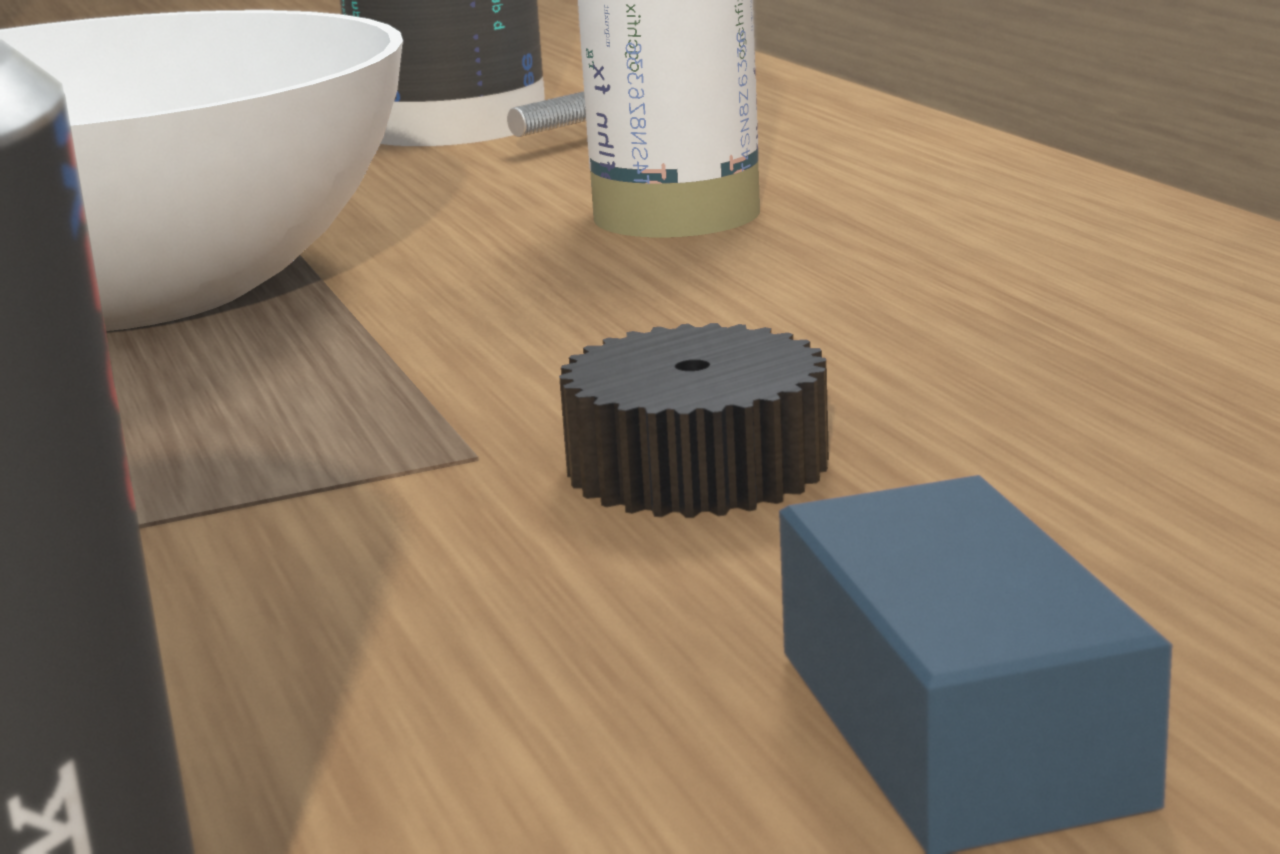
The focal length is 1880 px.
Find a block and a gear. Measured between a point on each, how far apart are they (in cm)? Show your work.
Block: pixel (974, 664), depth ≈ 22.9 cm
Gear: pixel (695, 419), depth ≈ 33.2 cm
Offset in the image plane ≈ 4.3 cm
Depth offset = 33.2 − 22.9 = 10.3 cm
Total distance = √(offset in the image plane² + depth offset²) = √(4.3² + 10.3²) = 11.2 cm
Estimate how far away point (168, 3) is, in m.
0.99
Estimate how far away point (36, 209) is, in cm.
16.7
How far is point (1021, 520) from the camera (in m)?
0.27
